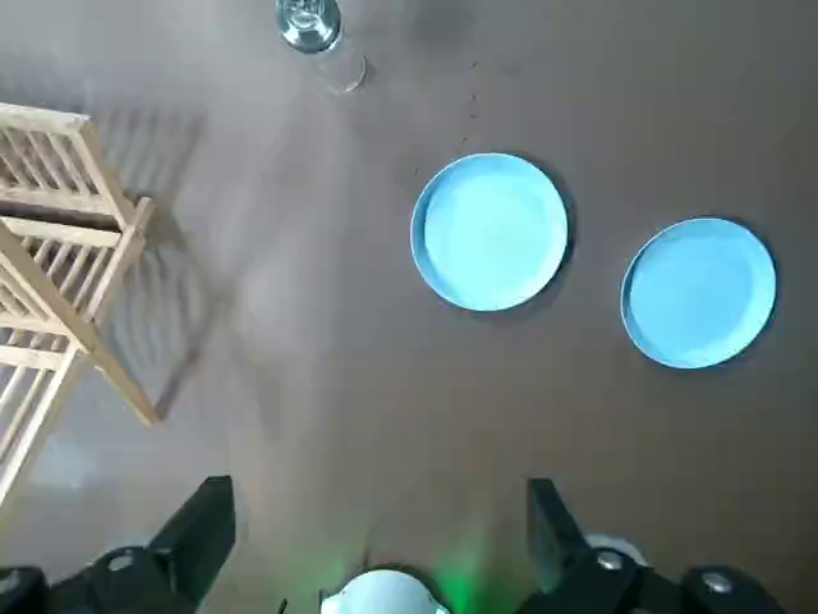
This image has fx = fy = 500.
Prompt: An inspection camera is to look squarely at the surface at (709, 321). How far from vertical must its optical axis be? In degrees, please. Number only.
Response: 1

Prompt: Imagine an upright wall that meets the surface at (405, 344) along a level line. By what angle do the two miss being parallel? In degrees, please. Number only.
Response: 90

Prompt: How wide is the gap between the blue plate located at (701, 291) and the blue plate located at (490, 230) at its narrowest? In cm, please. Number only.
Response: 8.3

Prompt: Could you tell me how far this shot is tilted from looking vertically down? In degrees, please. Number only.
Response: 12

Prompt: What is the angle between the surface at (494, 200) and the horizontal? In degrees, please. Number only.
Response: 1

